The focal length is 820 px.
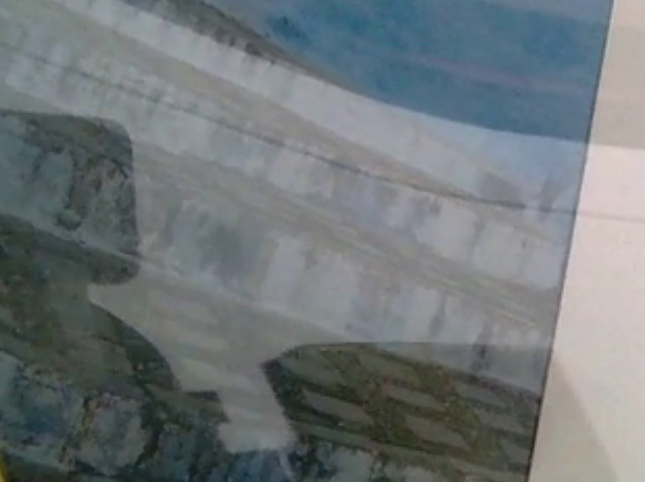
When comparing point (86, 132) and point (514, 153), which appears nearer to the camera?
point (86, 132)

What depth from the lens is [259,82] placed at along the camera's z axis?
4.35 inches

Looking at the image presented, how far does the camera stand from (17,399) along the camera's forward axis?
0.103m

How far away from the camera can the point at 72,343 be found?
10.4 centimetres

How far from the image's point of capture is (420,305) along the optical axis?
0.120m

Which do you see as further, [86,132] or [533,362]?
[533,362]

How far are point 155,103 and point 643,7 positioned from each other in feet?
0.268

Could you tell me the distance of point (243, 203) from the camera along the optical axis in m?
0.110

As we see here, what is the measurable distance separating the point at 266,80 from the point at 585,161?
0.053 m

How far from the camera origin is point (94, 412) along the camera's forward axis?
0.106 m

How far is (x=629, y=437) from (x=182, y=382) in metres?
0.074

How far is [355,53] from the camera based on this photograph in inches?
4.51

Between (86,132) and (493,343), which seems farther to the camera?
(493,343)

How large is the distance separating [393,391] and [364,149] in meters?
0.035

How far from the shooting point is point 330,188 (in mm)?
114

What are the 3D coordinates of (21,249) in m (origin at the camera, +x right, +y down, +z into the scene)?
(-0.035, 0.001, 0.102)

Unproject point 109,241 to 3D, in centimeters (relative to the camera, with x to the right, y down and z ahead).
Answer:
(-2.6, 0.0, 10.5)

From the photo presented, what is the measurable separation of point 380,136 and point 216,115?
0.023m

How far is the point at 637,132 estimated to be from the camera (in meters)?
0.131

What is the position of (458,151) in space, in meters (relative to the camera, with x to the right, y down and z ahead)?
(0.020, -0.013, 0.121)

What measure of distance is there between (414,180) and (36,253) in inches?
2.00
